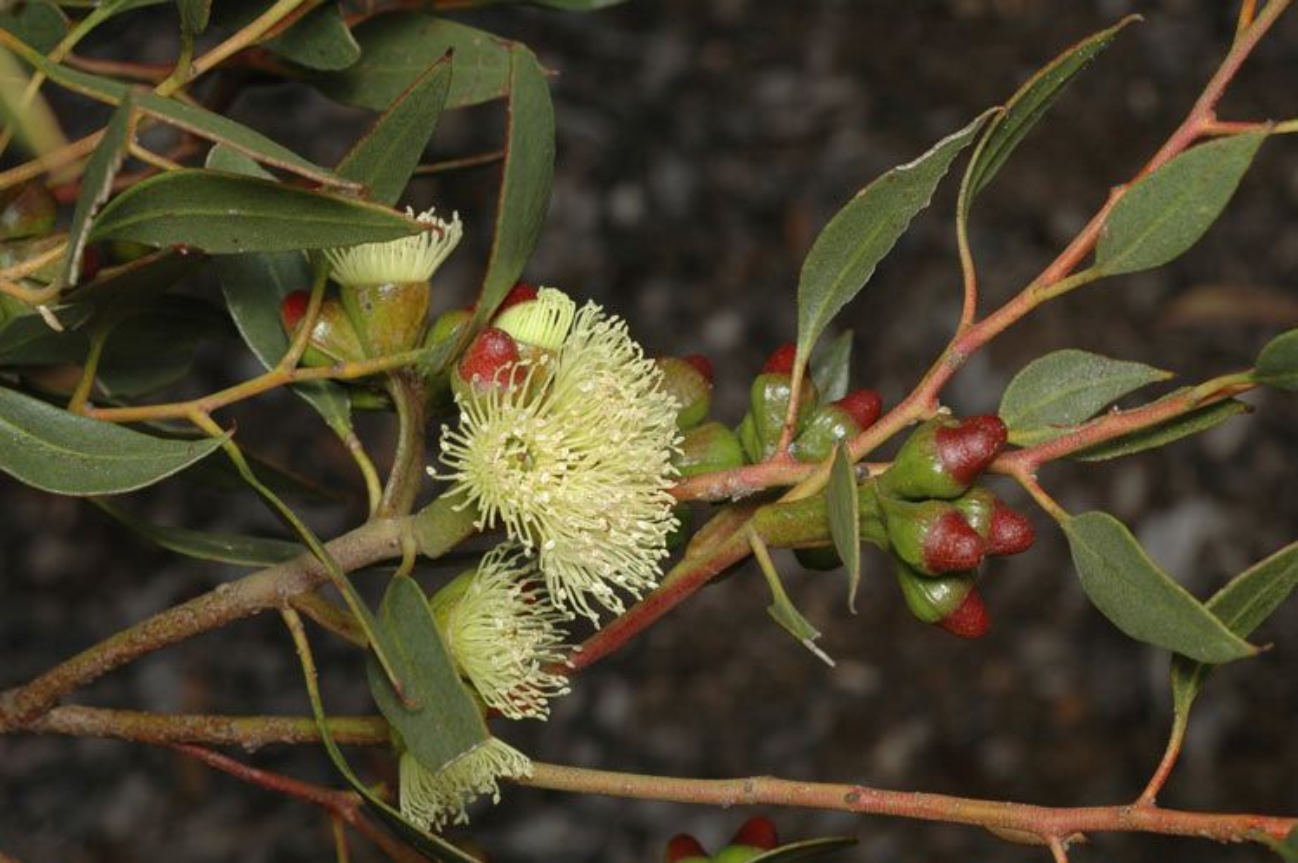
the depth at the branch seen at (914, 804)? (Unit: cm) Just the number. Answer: 27.6
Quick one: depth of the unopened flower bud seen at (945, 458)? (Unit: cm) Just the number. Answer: 26.3
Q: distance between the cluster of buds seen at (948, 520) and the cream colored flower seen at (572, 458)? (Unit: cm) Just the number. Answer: 4.7
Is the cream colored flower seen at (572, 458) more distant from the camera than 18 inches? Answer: No.
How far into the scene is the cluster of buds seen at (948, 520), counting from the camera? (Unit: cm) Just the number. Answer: 26.2
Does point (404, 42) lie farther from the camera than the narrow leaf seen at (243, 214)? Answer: Yes.
